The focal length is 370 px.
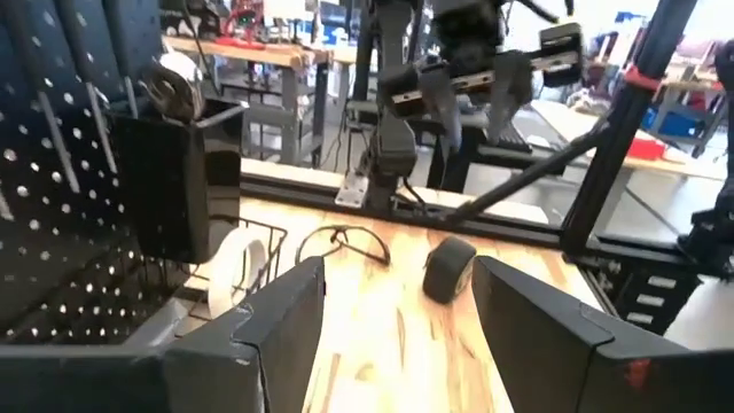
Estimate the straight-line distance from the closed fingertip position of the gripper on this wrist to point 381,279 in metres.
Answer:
0.450

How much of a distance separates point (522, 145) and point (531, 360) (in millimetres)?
1215

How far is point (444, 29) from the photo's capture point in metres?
0.332

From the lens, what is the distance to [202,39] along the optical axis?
2026 mm

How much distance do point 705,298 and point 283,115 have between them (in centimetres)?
263.9

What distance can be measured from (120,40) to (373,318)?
1.258ft

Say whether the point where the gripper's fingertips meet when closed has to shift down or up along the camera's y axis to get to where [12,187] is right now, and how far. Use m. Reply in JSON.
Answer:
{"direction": "up", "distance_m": 0.034}

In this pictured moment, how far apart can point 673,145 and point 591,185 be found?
4.941 m

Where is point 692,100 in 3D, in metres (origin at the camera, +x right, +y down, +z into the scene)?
(3.760, -1.282, 4.285)

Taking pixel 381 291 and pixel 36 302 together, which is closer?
pixel 36 302

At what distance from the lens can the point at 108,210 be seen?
0.321 meters

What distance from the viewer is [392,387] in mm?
391

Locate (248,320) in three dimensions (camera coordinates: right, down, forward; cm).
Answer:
(-2.1, 1.9, 6.5)

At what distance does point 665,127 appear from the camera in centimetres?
433.9

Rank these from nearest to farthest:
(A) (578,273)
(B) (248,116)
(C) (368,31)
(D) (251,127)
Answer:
1. (A) (578,273)
2. (C) (368,31)
3. (B) (248,116)
4. (D) (251,127)

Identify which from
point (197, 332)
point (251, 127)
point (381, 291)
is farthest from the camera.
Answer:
point (251, 127)

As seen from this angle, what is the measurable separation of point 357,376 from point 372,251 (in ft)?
0.785

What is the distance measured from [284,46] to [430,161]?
1262 mm

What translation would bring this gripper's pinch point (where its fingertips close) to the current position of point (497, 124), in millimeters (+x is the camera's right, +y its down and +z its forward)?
(97, -91, 201)

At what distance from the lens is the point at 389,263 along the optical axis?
58.5 centimetres

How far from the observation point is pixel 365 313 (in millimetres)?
484

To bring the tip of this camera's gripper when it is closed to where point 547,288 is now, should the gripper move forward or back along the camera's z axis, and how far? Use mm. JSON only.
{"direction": "back", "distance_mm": 26}

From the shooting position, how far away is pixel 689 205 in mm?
3140

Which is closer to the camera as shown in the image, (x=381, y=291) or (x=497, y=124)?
(x=497, y=124)

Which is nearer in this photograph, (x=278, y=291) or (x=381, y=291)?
(x=278, y=291)

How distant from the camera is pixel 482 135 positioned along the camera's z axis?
117.8 cm

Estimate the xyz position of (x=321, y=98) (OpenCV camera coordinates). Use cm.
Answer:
(-32.9, -76.4, 253.0)
